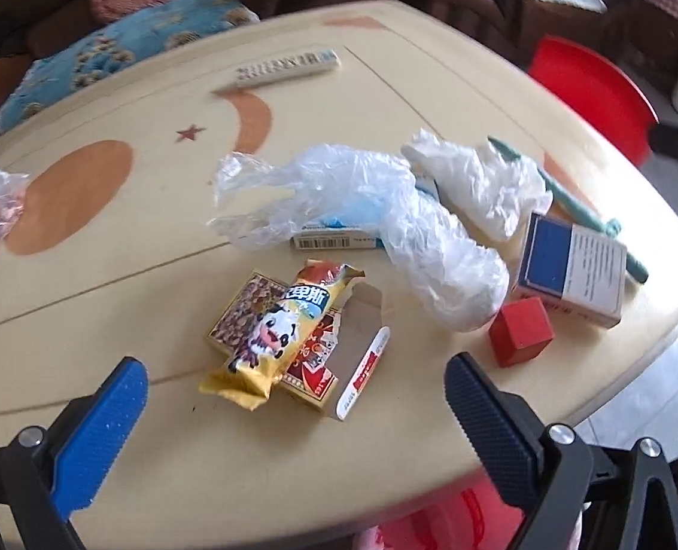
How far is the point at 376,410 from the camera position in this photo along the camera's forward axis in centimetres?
20.6

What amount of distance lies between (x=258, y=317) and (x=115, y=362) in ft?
0.40

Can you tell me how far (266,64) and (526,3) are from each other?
1.25 m

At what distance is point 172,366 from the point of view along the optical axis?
227 millimetres

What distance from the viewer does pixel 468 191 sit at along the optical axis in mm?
237

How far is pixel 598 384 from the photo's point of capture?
19.7 cm

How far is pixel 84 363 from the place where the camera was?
22.9 centimetres

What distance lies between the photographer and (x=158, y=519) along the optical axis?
0.17 m

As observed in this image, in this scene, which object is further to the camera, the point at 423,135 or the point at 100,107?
the point at 100,107

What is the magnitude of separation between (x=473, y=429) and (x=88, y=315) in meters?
0.29

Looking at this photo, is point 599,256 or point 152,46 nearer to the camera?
point 599,256

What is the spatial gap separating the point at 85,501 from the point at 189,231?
26.0cm

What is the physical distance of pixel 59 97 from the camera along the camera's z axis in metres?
0.79

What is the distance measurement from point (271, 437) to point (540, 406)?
0.17 metres

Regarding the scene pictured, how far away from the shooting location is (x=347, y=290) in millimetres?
236

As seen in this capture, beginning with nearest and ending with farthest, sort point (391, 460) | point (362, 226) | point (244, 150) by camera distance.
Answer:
point (391, 460), point (362, 226), point (244, 150)

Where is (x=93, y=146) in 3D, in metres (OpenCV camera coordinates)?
(-0.334, -0.176, 0.400)

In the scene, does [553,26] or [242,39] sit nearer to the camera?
[242,39]

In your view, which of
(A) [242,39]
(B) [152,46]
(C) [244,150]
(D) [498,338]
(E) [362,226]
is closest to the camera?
(D) [498,338]

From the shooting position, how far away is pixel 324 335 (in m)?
0.21

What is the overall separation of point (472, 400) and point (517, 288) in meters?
0.15

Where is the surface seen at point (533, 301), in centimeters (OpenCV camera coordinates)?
(11.9, 1.7, 20.3)

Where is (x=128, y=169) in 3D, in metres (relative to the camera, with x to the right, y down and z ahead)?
(-0.237, -0.119, 0.357)
